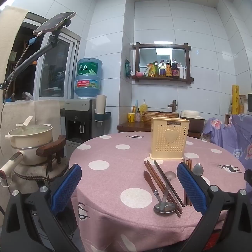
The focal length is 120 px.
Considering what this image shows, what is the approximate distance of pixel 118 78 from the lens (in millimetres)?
1138

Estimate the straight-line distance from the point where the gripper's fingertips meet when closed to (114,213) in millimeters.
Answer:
139

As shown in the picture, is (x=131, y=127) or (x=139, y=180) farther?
(x=131, y=127)

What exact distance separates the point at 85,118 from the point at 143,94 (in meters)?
0.82

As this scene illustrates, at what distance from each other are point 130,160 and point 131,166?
0.140 ft

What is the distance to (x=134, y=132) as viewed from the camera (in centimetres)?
87.8

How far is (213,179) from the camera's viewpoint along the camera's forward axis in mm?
263

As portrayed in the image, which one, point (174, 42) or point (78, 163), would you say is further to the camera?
point (174, 42)

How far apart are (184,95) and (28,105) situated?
163.6 cm

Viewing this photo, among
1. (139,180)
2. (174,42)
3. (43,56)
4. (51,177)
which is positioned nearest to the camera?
(139,180)

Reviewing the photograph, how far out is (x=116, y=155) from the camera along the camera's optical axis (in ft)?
1.53

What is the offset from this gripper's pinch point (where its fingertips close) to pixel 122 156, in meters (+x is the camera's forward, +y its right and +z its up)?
(0.324, -0.016, -0.080)

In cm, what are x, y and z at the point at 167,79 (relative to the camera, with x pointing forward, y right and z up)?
(131.3, 50.0, 56.8)

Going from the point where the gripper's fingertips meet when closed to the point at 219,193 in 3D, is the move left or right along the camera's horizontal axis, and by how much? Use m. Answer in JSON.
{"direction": "right", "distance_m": 0.058}

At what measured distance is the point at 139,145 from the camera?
58.5cm

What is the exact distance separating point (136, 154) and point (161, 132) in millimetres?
145

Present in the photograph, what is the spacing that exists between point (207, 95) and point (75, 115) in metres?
1.52

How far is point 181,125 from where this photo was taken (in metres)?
0.39

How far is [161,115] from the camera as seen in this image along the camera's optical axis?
1026 millimetres

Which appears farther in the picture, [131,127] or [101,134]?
[101,134]

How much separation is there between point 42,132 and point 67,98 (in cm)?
79.4

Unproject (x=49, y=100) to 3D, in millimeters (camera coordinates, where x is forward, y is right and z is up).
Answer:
(904, -696, 235)

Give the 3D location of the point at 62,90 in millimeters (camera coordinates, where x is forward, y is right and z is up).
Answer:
(1091, -672, 380)

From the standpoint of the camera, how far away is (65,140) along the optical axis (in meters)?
0.60

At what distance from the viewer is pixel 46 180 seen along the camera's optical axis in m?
0.43

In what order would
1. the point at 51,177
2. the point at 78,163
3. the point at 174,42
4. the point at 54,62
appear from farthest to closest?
the point at 174,42 → the point at 54,62 → the point at 51,177 → the point at 78,163

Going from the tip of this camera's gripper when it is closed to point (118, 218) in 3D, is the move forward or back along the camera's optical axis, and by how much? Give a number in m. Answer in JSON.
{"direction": "forward", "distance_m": 0.040}
